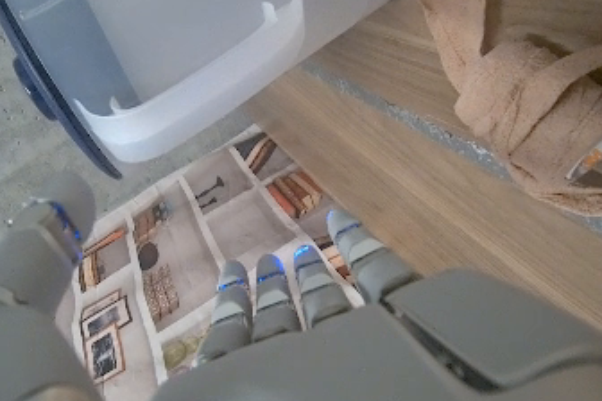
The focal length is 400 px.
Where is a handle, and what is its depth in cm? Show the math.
Location: (147, 129)
Opposite edges: (98, 139), (304, 22)
Apparent size = √((304 − 98)² + (139 − 22)²) = 237 px
True size ≈ 13.8 cm
Distance from the camera = focal length × true size ÷ apparent size = 400 × 13.8 ÷ 237 = 23.3 cm
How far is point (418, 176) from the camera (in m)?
0.44
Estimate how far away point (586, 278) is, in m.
0.30
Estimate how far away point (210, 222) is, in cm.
86.8
